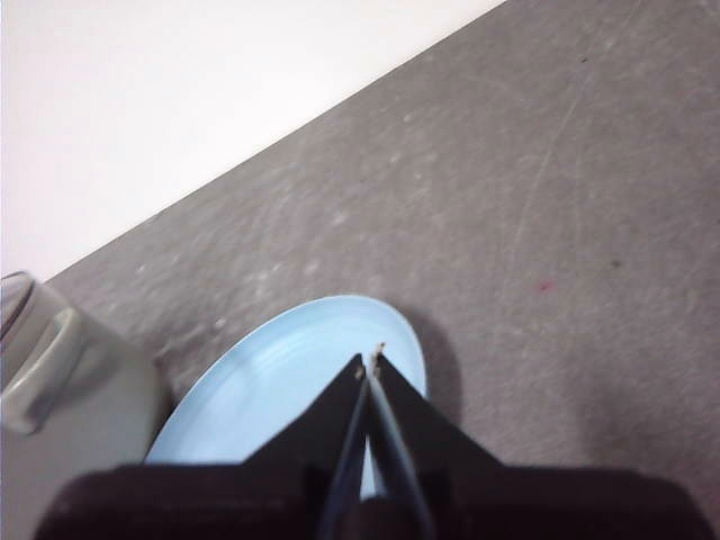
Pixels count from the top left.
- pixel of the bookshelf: Bookshelf not found.
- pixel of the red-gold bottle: No red-gold bottle in view.
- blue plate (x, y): <266, 394>
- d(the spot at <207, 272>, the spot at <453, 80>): 345 millimeters.
